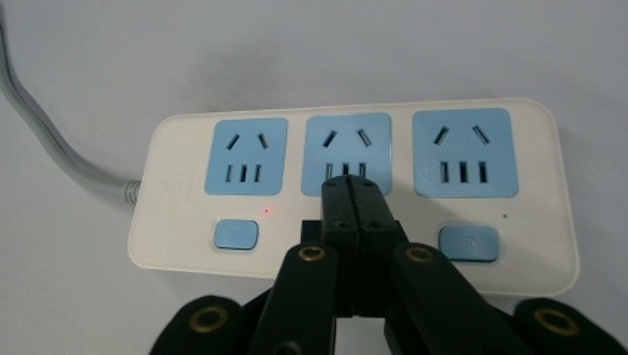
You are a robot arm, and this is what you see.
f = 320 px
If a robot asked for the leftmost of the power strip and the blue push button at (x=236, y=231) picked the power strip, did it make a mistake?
Yes.
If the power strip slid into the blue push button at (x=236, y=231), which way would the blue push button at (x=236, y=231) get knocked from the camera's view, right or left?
Left.
